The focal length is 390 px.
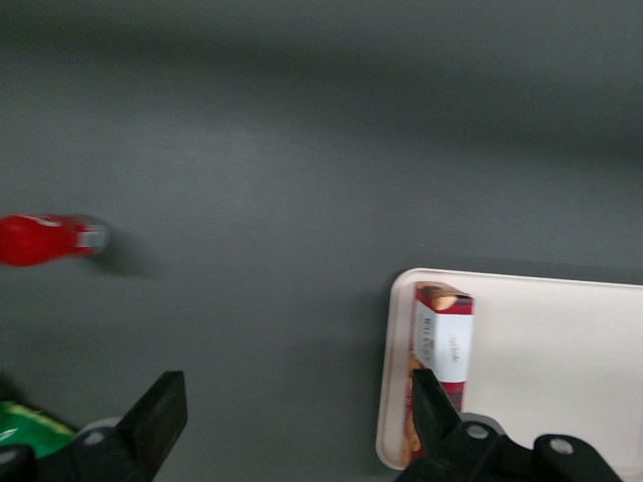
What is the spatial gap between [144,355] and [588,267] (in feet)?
1.87

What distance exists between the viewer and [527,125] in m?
0.47

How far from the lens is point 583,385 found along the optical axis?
500mm

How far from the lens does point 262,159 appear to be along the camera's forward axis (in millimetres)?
469

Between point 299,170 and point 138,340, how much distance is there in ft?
0.95

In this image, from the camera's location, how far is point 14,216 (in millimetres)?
375

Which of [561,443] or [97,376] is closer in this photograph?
[561,443]

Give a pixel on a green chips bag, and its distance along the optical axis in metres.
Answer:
(26, 433), 0.467 metres

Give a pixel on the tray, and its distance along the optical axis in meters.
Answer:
[562,351], 0.496 meters

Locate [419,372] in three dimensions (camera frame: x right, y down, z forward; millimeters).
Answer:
(36, 48, 148)

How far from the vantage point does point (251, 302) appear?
1.580 feet

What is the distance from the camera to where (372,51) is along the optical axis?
0.46m

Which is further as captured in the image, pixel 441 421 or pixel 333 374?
pixel 333 374

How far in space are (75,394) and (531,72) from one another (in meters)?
0.69

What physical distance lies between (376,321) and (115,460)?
1.362 ft

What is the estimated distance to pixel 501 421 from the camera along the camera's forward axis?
500 millimetres

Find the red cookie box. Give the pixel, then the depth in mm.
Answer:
(441, 342), 404 mm

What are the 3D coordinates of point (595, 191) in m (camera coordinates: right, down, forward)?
(0.339, -0.069, 0.484)

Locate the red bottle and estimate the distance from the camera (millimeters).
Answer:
(45, 240), 388 millimeters

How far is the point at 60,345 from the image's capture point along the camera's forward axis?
0.48 m
